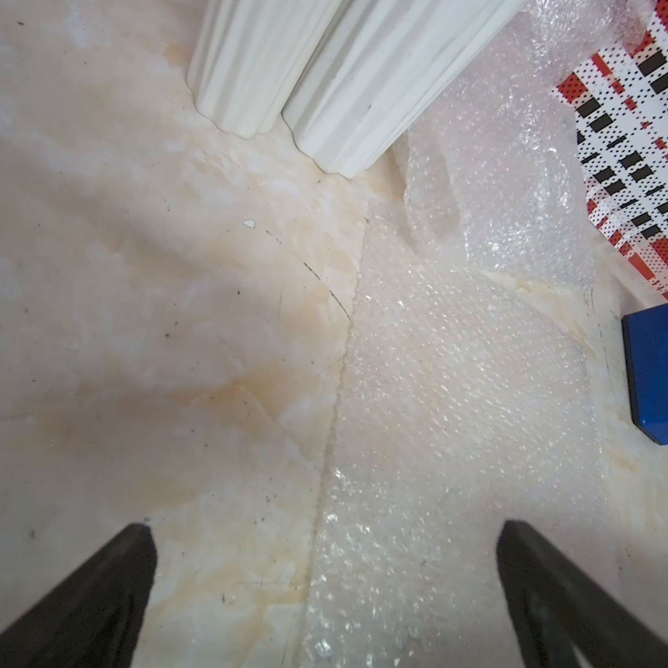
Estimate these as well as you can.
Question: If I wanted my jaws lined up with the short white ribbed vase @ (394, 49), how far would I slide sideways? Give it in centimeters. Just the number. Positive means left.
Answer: -4

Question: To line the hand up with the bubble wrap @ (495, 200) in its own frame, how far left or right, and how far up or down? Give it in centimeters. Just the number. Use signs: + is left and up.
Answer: [-13, 4]

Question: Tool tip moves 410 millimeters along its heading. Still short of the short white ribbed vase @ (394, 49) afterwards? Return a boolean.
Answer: False

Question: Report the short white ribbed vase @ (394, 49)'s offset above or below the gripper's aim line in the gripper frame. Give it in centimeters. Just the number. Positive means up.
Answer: 12

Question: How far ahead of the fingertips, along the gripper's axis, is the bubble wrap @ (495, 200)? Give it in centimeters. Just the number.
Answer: 23

